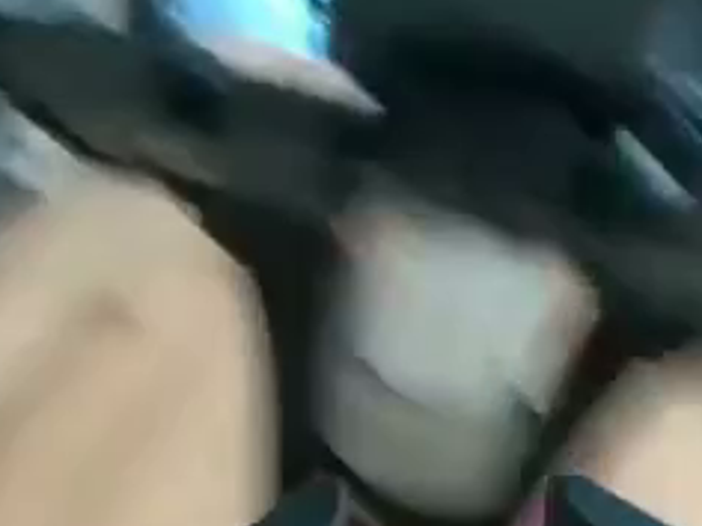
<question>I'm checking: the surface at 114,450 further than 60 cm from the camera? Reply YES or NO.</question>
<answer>NO</answer>
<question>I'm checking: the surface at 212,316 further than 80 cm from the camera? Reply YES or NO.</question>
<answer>NO</answer>
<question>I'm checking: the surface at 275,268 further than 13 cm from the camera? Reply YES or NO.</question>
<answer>YES</answer>
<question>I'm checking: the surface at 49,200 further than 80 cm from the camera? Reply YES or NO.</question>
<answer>NO</answer>
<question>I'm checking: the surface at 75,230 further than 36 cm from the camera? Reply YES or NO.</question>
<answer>YES</answer>
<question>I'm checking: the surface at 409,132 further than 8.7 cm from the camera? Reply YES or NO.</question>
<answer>YES</answer>
